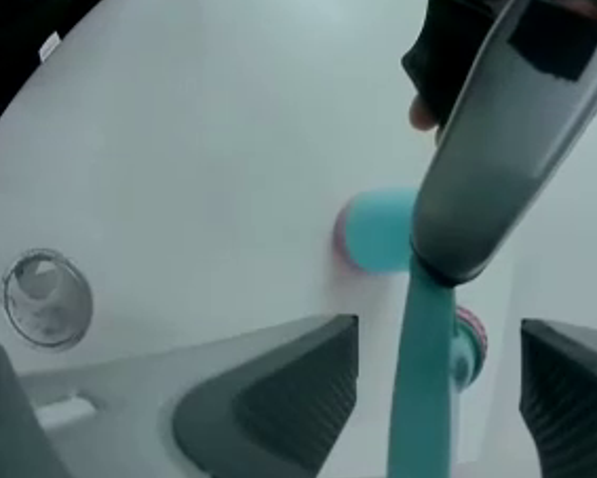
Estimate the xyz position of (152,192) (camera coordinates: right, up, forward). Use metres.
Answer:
(-0.115, 0.032, 0.263)

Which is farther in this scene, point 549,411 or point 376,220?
point 376,220

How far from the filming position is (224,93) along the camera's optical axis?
281mm

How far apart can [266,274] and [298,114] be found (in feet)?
0.499

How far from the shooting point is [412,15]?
365 millimetres

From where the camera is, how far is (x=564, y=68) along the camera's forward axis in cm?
6.2

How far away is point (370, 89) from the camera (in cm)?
34.1

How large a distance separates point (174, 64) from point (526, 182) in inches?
11.31

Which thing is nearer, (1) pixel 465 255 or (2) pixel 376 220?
(1) pixel 465 255

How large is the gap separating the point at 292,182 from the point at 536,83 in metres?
0.249

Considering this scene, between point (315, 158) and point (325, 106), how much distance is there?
5.9 cm

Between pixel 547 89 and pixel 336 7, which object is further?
pixel 336 7

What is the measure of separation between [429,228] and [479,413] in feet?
1.469

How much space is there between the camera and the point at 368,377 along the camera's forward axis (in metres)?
0.338

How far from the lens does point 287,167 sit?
30.5cm

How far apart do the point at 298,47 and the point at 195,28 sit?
0.341ft

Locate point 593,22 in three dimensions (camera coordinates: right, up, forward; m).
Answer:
(0.082, 0.063, 0.051)

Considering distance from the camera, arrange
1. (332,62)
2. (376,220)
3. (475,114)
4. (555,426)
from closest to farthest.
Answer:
(555,426)
(475,114)
(376,220)
(332,62)

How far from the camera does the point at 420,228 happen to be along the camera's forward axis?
0.403ft

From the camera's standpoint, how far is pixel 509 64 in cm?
7.3

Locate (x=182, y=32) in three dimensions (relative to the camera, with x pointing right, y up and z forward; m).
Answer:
(-0.117, 0.172, 0.262)

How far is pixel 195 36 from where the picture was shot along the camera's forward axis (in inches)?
10.52

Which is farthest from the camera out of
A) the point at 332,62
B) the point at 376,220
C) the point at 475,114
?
the point at 332,62
